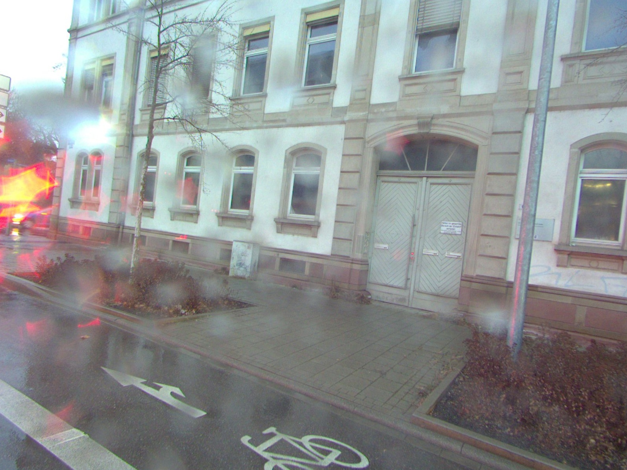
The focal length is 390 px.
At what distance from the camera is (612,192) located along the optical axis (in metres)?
7.41

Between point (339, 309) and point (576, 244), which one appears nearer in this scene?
point (576, 244)

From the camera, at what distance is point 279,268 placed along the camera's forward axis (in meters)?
11.2

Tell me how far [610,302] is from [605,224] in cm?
146

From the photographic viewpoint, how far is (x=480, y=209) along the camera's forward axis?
844 centimetres

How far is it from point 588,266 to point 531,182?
190cm

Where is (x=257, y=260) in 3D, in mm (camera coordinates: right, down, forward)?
(-1655, 722, 11361)

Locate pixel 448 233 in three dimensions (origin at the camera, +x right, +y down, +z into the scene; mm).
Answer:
(3197, -28, 9186)

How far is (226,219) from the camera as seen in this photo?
12424 mm

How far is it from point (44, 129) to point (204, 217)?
25.0ft

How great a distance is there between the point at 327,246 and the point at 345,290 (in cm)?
127

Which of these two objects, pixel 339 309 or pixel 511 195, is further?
pixel 339 309

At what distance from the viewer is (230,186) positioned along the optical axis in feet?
41.5

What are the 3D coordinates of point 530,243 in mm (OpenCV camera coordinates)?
(4423, 159, 7875)

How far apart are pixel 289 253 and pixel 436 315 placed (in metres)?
4.44

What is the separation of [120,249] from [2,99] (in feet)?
21.2

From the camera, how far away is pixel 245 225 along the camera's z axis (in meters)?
12.0

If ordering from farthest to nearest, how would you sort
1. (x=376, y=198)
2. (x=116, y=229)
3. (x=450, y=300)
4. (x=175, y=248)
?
(x=116, y=229) → (x=175, y=248) → (x=376, y=198) → (x=450, y=300)

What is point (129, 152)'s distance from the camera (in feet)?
50.1

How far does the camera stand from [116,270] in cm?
821

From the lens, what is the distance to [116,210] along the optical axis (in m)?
15.2

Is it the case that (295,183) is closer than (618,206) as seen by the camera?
No

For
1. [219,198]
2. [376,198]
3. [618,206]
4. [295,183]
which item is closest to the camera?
[618,206]
